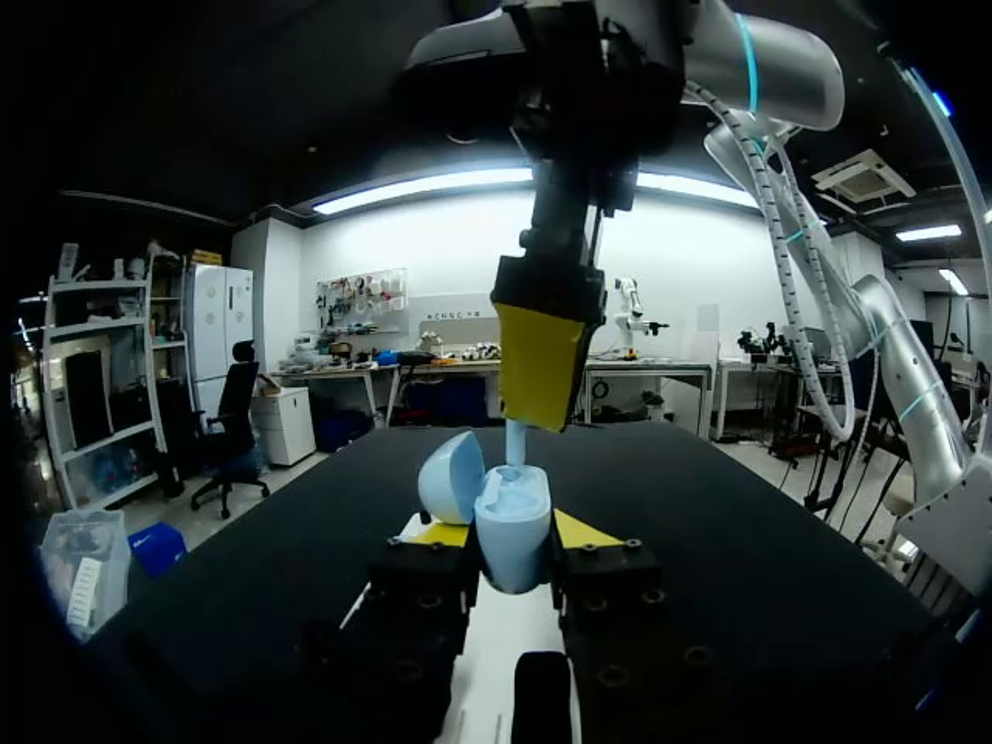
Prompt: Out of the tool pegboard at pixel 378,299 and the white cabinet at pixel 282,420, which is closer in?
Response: the white cabinet

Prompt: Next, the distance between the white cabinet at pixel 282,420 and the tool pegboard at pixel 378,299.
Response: 1.587 m

